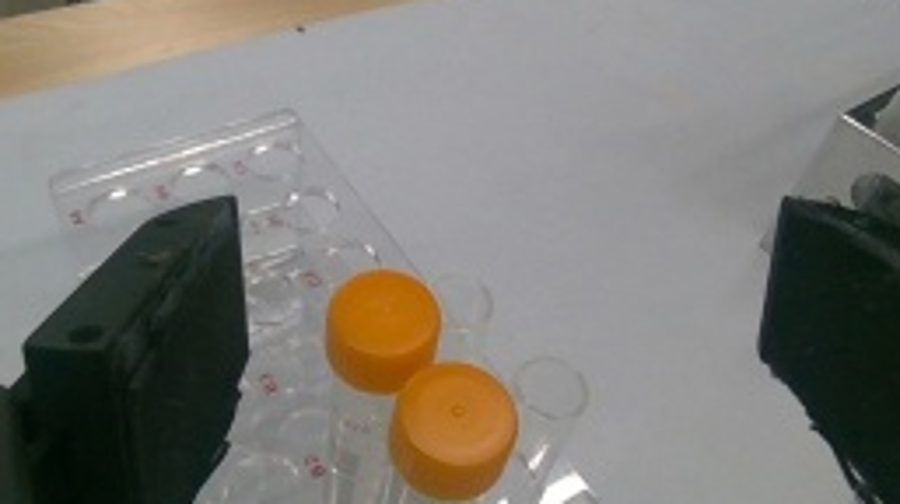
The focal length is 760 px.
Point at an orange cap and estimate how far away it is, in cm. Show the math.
Location: (457, 421)
Edge pixels: (453, 365), (453, 498)
Span in pixels = 498 - 365 = 133 px
Real span ≈ 2.1 cm
Depth = focal length * real span / span in pixels = 760 * 2.1 / 133 = 12.0 cm
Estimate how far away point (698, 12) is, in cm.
47.0
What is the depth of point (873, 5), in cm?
50.2
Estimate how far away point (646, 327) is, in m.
0.295
